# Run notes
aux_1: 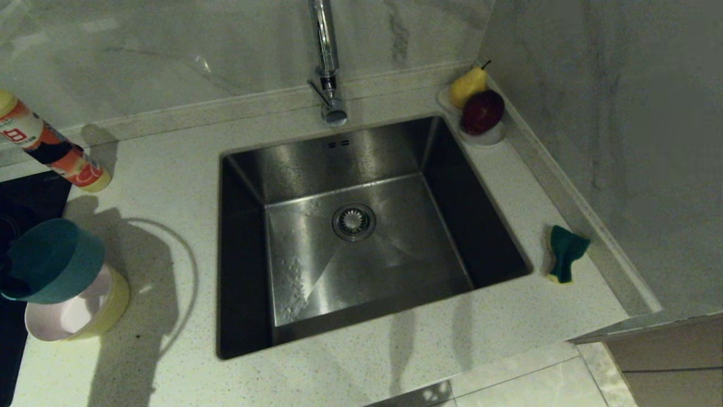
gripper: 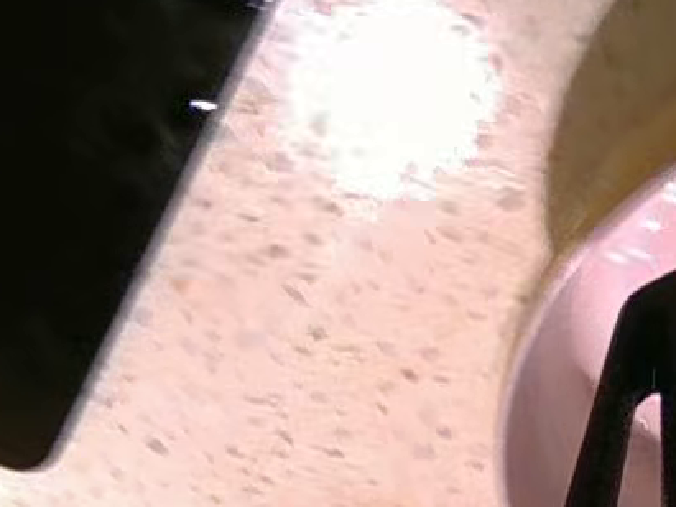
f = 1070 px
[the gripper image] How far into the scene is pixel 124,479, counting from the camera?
About 249 millimeters
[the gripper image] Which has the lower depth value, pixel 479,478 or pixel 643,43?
Pixel 643,43
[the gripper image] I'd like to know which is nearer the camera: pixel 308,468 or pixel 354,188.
Pixel 354,188
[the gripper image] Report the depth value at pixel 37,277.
About 222 millimeters
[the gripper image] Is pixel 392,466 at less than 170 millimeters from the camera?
No
